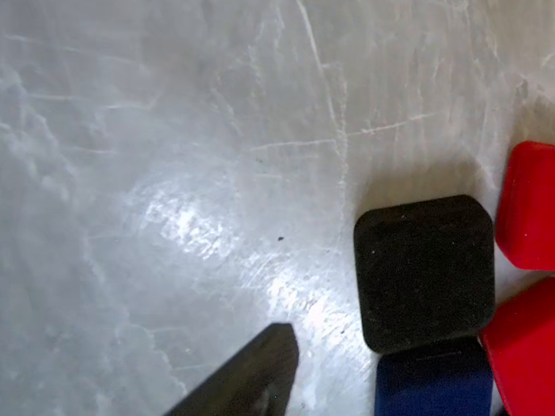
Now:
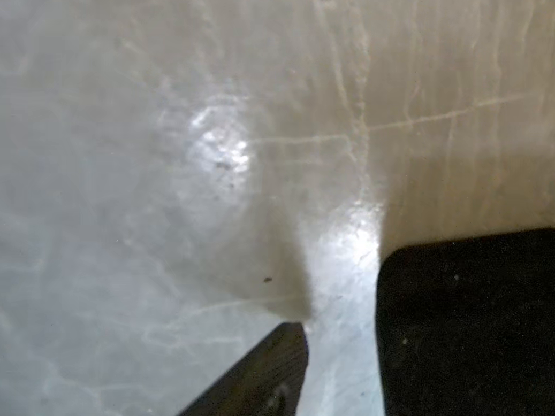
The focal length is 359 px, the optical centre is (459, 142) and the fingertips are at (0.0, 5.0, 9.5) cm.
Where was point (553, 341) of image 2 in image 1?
[464, 253]
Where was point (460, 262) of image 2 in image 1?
[405, 210]
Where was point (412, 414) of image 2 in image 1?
[379, 308]
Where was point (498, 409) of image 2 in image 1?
[434, 305]
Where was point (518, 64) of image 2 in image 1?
[432, 95]
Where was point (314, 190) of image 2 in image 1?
[313, 174]
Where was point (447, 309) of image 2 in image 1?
[397, 231]
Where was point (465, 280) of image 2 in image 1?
[408, 217]
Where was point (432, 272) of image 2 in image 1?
[388, 216]
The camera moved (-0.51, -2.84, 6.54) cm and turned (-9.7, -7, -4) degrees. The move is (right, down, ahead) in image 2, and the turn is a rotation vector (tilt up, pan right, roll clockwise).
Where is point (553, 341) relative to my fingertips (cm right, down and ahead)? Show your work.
Match in image 1: (464, 253)
Lens distortion: small
With the camera's turn undone = (464, 253) rotated by (9.7, 7, 4) degrees = (502, 191)
Shift in y = 191 - 341 = -150 px
Pixels from centre = 191 - 142 = 49 px
Depth = (focal length × move down - pixels from centre × move ahead) / shift = (359 × (-2.84) - 49 × 6.54) / (-150) = (-1019.56 - 320.46) / (-150) = -1340.02 / (-150) = 8.9 cm
Right of the camera ≈ 2.3 cm
Down from the camera ≈ 4.7 cm
Offset = (right, down, depth) - fingertips = (2.3, 4.7, 8.9) - (0.0, 5.0, 9.5) = (2.3, -0.3, -0.6) cm
Is that point where the fingertips would close? maybe
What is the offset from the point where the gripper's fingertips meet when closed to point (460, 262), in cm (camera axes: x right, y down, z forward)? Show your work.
Match in image 1: (405, 210)
Lens distortion: small
With the camera's turn undone = (405, 210) rotated by (9.7, 7, 4) degrees = (447, 146)
Shift in y = 146 - 262 = -116 px
Pixels from centre = 146 - 142 = 4 px
Depth = (focal length × move down - pixels from centre × move ahead) / shift = (359 × (-2.84) - 4 × 6.54) / (-116) = (-1019.56 - 26.16) / (-116) = -1045.72 / (-116) = 9.0 cm
Right of the camera ≈ 0.0 cm
Down from the camera ≈ 2.8 cm
Offset = (right, down, depth) - fingertips = (0.0, 2.8, 9.0) - (0.0, 5.0, 9.5) = (0.0, -2.2, -0.5) cm
Is that point where the fingertips would close? no
